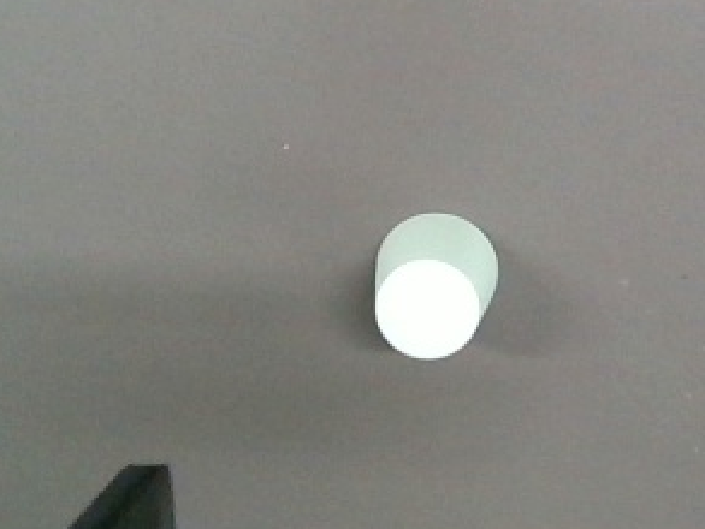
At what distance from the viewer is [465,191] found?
574mm

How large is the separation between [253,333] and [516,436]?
0.182 meters

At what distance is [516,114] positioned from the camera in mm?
558

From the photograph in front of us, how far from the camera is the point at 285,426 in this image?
631 mm

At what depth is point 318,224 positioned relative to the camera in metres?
0.593

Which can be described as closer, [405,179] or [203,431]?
[405,179]

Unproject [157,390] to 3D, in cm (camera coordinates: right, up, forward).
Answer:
(-12.3, -8.0, 63.7)

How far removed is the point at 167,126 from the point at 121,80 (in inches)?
1.54

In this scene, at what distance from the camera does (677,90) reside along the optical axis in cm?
53.9

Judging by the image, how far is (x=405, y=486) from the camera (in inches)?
24.76

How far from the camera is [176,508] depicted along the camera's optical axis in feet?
2.152

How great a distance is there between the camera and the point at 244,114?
1.913ft

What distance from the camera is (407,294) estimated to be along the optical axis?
0.473m

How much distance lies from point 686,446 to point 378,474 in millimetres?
202

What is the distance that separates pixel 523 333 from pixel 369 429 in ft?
0.390

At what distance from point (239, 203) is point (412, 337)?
0.176m

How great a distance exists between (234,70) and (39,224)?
160 mm

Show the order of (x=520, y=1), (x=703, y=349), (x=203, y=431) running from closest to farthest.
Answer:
(x=520, y=1)
(x=703, y=349)
(x=203, y=431)

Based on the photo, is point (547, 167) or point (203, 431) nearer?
point (547, 167)

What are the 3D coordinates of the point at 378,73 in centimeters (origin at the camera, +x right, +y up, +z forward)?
(1.7, 11.7, 56.4)

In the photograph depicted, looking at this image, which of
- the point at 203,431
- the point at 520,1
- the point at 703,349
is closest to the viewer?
the point at 520,1

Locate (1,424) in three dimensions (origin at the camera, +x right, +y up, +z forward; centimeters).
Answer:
(-22.6, -10.2, 65.8)

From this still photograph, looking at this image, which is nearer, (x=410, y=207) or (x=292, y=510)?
(x=410, y=207)
